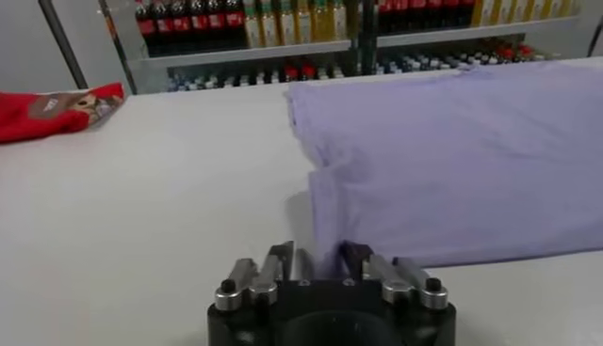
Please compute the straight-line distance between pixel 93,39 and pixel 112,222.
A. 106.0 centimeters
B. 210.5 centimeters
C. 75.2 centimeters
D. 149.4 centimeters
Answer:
B
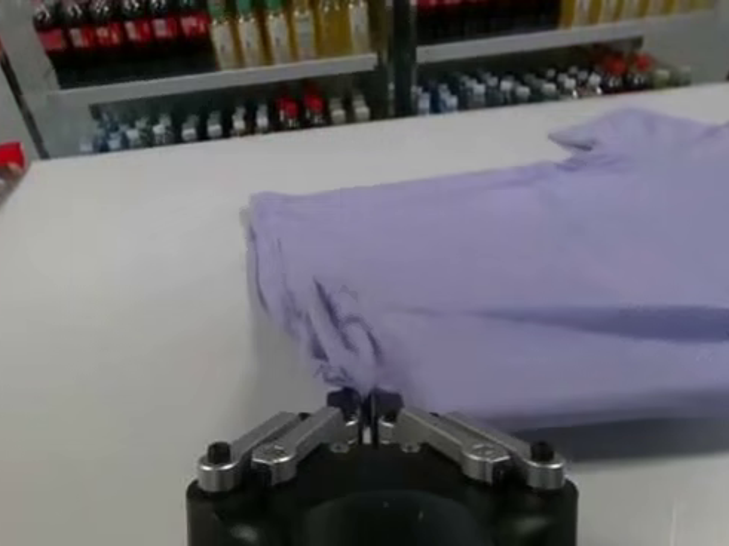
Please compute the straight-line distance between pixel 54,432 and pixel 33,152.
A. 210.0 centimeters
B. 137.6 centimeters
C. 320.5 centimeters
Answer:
A
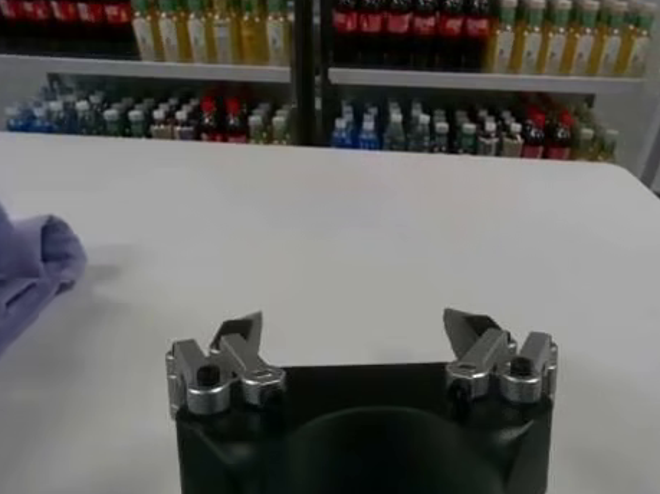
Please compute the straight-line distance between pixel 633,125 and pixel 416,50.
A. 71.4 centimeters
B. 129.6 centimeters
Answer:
A
